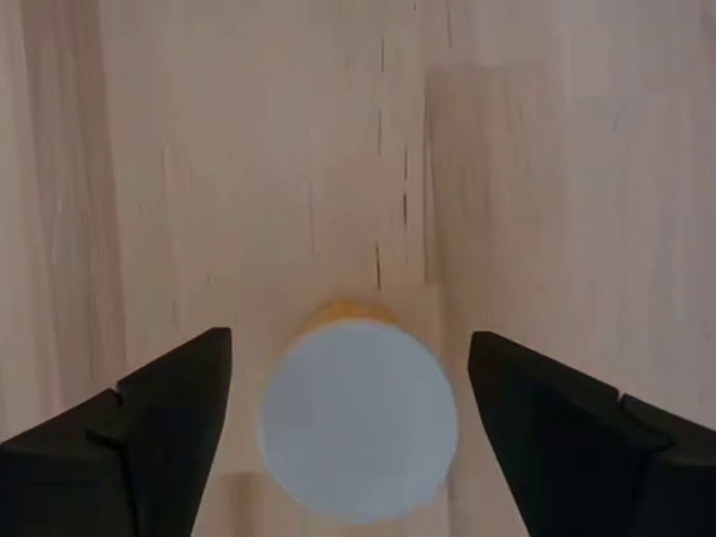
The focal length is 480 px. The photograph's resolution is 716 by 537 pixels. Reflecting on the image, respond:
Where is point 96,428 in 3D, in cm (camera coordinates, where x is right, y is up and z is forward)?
(-3.4, -2.1, 6.0)

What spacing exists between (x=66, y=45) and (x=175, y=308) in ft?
0.318

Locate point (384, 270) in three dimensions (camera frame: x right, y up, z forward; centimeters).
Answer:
(0.9, -0.1, 17.0)

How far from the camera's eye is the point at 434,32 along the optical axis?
0.542 ft

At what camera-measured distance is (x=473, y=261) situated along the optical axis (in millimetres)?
172

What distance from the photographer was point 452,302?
17.2cm

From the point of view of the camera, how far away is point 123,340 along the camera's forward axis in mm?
165

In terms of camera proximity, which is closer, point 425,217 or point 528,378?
point 528,378

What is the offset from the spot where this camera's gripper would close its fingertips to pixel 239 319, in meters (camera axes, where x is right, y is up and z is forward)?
(-0.043, 0.002, 0.057)

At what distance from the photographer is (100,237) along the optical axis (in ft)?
0.530

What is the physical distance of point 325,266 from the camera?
168 millimetres

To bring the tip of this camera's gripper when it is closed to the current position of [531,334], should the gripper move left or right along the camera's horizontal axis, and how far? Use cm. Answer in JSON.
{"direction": "right", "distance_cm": 6.0}

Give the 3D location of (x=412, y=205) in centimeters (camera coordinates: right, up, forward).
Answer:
(1.8, 2.2, 16.9)

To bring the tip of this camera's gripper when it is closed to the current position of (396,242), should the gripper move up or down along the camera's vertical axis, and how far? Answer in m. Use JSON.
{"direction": "up", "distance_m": 0.029}

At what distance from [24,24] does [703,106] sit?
23.3cm

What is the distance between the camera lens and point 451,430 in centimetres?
10.6

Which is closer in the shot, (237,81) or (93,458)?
(93,458)

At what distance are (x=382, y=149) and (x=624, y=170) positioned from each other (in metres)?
0.084

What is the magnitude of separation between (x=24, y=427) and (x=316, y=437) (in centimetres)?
12.9

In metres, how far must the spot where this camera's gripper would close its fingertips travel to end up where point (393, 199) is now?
0.074

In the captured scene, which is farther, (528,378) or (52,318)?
(52,318)

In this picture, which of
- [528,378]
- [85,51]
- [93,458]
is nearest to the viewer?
[93,458]

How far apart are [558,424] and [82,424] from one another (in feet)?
0.230

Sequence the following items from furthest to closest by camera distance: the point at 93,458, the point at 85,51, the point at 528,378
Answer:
the point at 85,51 > the point at 528,378 > the point at 93,458

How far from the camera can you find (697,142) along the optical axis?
17.5cm

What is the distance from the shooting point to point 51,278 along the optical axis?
16.1 cm

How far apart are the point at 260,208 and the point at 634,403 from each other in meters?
0.124
